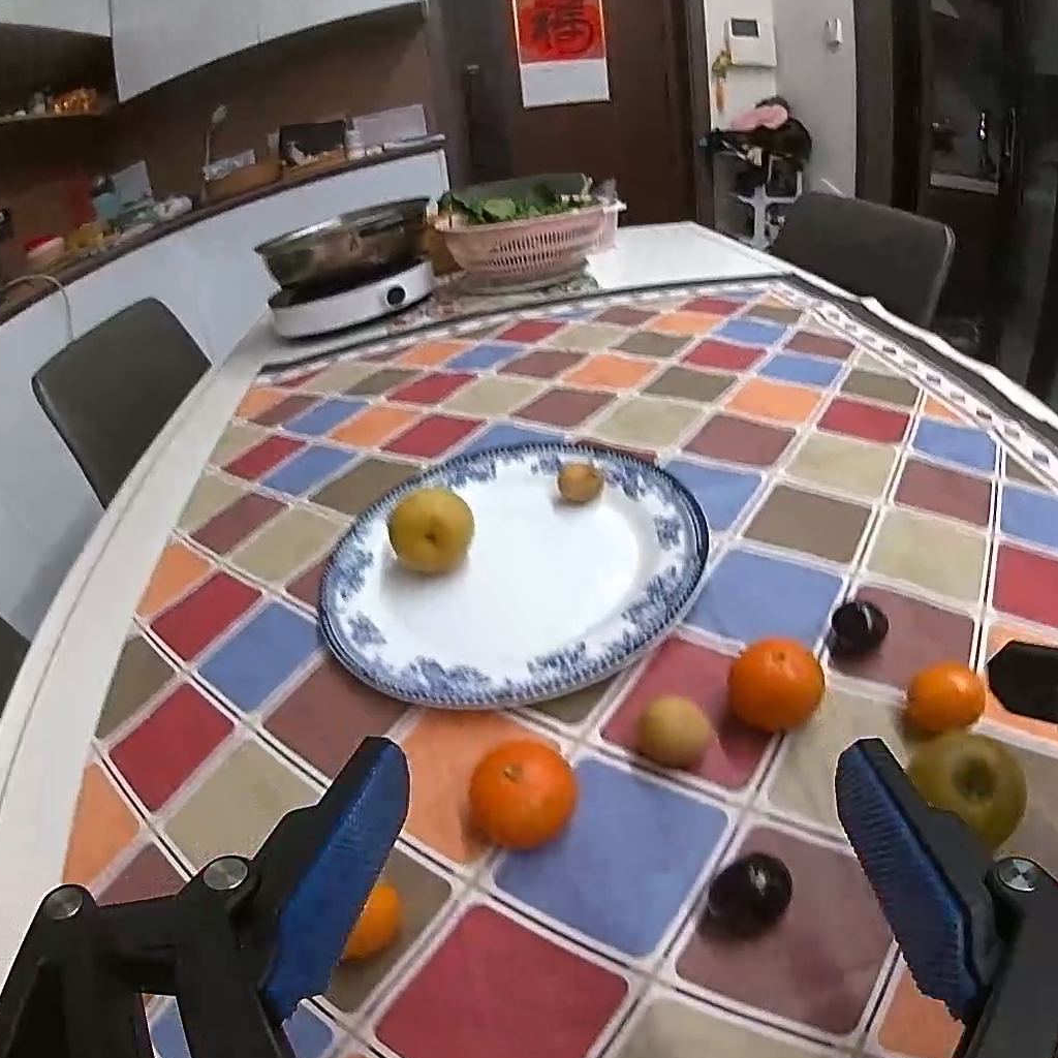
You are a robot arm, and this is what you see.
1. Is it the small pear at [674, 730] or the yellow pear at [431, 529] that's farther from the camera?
the yellow pear
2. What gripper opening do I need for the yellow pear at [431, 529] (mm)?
47 millimetres
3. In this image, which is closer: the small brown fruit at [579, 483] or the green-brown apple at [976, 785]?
the green-brown apple
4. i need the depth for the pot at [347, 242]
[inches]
26.6 inches
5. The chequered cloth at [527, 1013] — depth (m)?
0.175 metres
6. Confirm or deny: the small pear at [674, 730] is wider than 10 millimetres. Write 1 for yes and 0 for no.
1
